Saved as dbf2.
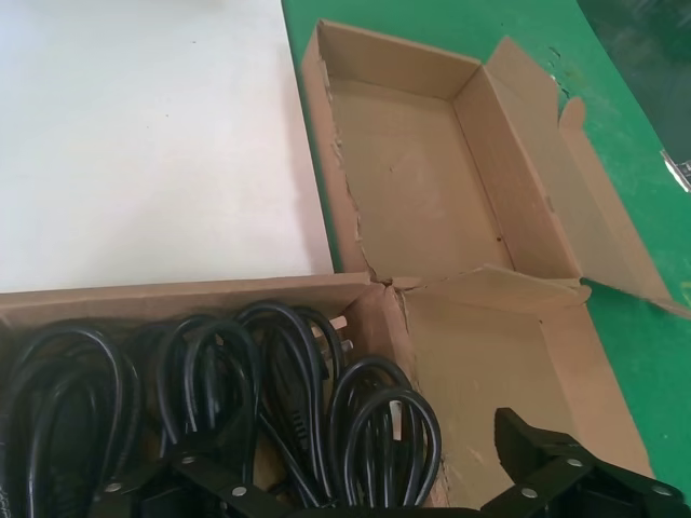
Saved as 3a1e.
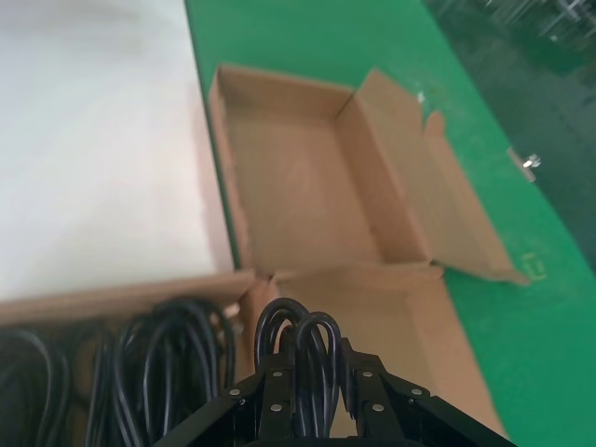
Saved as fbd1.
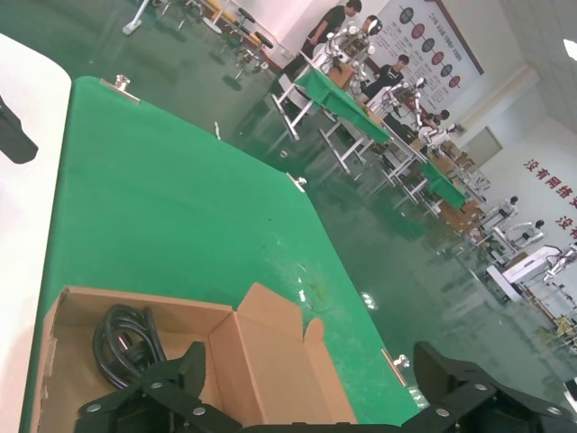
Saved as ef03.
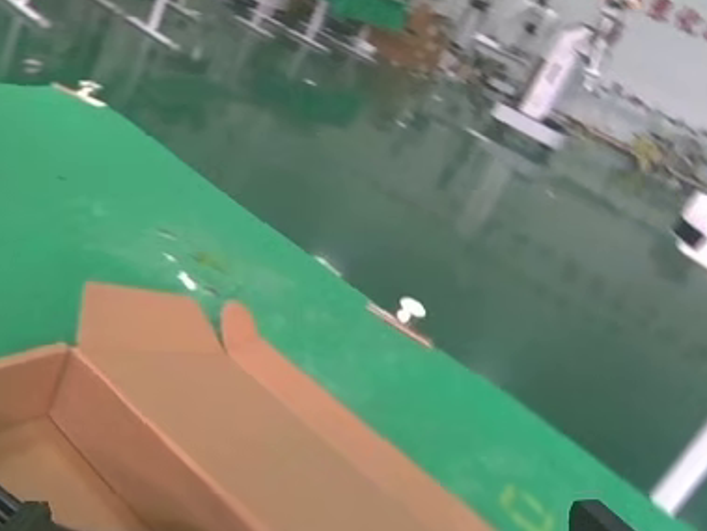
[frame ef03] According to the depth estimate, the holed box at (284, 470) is 42.6 cm from the camera.
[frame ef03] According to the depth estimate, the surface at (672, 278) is 357.0 cm from the camera.
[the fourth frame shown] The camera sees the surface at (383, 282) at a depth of 236.9 cm.
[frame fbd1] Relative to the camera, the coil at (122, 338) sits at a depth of 31.4 cm.
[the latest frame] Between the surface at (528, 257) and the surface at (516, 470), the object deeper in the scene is the surface at (528, 257).
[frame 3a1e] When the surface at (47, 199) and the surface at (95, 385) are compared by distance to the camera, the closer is the surface at (95, 385).
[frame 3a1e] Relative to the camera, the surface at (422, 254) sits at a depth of 35.6 cm.
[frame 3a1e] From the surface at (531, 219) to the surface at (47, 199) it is 62.1 cm.
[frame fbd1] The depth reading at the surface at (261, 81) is 437.7 cm.
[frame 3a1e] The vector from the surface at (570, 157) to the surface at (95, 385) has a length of 279.3 cm.
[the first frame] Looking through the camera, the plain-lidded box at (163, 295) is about 18.7 cm away.
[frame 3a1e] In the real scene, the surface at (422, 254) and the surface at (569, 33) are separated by 459.8 cm, point to point.
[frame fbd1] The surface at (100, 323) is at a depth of 32.5 cm.
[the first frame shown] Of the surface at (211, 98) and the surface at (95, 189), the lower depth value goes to the surface at (95, 189).
